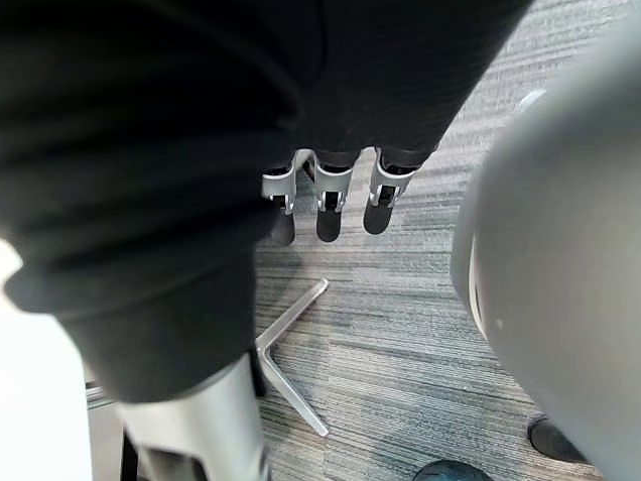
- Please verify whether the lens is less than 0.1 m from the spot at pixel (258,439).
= Yes.
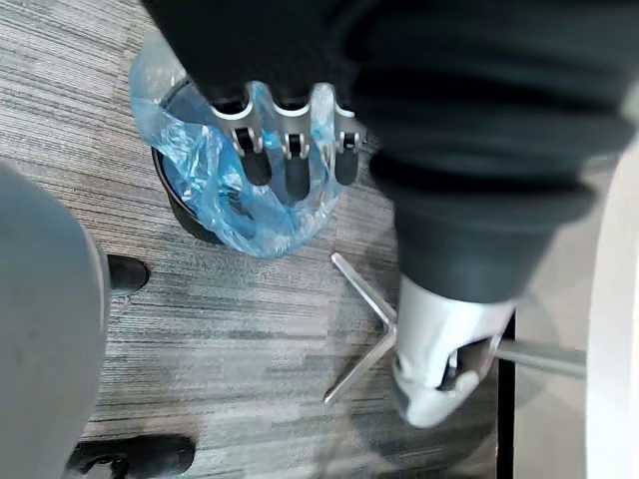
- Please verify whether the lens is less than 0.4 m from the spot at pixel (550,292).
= No.
